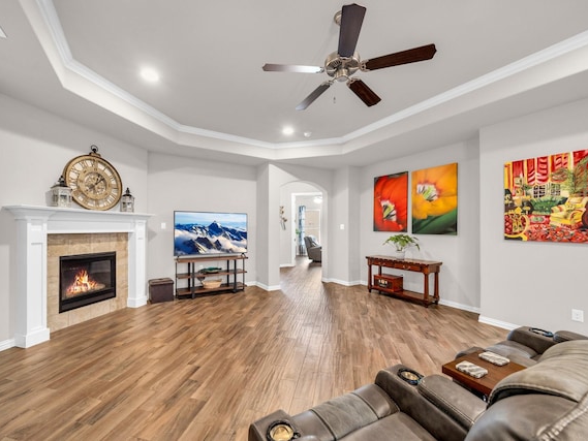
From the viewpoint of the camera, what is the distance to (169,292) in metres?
4.55

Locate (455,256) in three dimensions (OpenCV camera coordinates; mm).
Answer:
(2617, 593, 4634)

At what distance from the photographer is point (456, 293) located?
4.60 meters

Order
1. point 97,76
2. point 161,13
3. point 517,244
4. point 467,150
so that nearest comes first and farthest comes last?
point 161,13 → point 97,76 → point 517,244 → point 467,150

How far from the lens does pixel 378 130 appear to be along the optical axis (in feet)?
14.6

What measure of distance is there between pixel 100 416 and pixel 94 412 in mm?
82

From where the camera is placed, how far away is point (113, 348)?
2.80 metres

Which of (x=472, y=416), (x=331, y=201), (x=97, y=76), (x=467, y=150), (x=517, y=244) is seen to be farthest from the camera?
(x=331, y=201)

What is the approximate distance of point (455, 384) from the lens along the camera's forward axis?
1.30m

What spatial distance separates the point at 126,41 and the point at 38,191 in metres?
2.08

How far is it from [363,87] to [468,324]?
3.32 m

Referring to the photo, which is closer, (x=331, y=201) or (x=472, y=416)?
(x=472, y=416)

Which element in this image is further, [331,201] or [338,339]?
[331,201]

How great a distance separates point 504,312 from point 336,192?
3.72 meters

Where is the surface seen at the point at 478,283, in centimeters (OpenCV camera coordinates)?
(280, 96, 433)

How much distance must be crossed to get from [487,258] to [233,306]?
3.74 meters

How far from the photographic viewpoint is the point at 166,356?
2.68m

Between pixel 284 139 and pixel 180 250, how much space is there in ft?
9.32

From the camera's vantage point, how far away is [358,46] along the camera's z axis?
2.60 metres

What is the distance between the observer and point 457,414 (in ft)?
3.74

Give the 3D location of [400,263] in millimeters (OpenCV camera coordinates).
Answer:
(1827, 754, 4859)

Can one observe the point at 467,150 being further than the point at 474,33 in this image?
Yes

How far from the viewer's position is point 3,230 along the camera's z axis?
2713 mm
